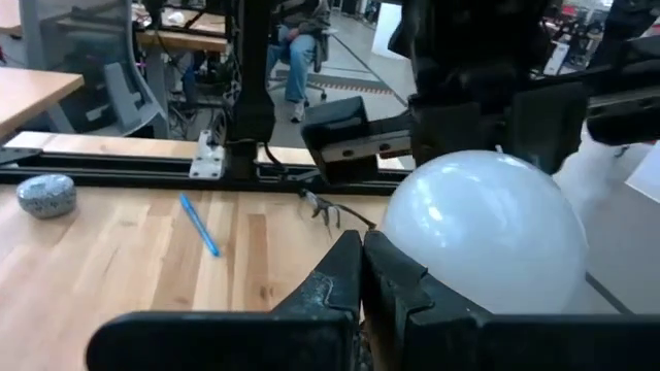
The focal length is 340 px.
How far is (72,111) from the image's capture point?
3.899ft

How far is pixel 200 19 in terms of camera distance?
1.977m

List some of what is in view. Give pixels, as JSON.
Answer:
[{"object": "seated person", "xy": [299, 40]}]

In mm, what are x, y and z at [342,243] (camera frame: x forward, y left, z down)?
(91, -3, 15)

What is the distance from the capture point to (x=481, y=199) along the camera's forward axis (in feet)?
0.348

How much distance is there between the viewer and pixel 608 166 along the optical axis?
10.896 ft

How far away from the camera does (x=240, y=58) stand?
1.577 feet

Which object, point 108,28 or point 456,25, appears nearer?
point 456,25

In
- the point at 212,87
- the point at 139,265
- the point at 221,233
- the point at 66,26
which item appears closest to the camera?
the point at 139,265

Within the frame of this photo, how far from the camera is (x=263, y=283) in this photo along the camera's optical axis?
422mm

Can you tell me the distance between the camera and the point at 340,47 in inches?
195.28

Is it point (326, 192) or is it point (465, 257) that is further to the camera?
point (326, 192)

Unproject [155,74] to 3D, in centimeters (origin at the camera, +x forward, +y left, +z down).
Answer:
(184.4, 98.4, -63.1)

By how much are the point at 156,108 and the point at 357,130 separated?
1696mm

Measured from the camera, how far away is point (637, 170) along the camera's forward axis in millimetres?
2948

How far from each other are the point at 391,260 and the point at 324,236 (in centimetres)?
44.2

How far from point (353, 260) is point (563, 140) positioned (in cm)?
11.7

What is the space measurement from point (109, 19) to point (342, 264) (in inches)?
67.00
